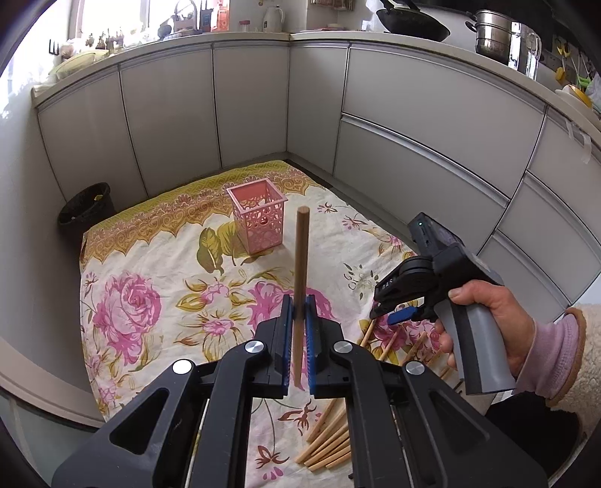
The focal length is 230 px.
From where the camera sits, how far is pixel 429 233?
21.9 centimetres

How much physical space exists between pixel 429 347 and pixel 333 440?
0.642ft

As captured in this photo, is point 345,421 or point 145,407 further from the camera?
point 345,421

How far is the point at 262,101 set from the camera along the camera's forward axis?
99.3 centimetres

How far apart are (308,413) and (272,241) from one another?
0.946ft

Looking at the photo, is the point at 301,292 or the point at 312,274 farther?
the point at 312,274

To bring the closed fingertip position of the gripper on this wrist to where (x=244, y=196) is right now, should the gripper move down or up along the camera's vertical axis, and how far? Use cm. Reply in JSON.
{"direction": "up", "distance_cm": 12.2}

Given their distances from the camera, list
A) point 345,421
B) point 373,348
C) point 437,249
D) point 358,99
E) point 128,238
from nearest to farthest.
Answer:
1. point 437,249
2. point 345,421
3. point 373,348
4. point 128,238
5. point 358,99

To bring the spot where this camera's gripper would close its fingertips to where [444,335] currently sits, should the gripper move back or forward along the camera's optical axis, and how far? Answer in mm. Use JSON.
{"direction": "forward", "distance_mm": 42}

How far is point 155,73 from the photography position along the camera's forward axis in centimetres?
58.7

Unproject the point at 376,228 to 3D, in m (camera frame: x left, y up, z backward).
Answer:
(-0.164, 0.037, -0.481)

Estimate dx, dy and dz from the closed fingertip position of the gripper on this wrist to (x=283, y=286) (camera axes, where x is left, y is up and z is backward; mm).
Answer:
(27, -30, -236)

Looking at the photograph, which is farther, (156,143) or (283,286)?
(156,143)

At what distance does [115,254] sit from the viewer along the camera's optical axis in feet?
1.20

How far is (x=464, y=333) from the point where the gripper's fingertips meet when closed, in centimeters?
14.6

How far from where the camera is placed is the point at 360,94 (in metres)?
0.74

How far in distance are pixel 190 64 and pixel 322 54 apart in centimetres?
56.5

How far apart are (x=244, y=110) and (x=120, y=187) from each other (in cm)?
69.5

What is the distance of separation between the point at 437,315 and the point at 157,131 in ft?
3.58

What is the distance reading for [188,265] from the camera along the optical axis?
1.236ft

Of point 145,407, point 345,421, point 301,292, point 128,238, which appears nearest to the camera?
point 145,407

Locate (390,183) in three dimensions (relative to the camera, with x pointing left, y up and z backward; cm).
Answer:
(-35.3, 24.3, -84.2)

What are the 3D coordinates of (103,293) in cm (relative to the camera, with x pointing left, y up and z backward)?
(35.9, -8.8, -30.2)

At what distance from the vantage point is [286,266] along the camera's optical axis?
0.40 meters

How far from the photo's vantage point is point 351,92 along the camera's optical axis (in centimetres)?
76.5

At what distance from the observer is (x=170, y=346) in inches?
10.71

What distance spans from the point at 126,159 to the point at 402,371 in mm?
1108
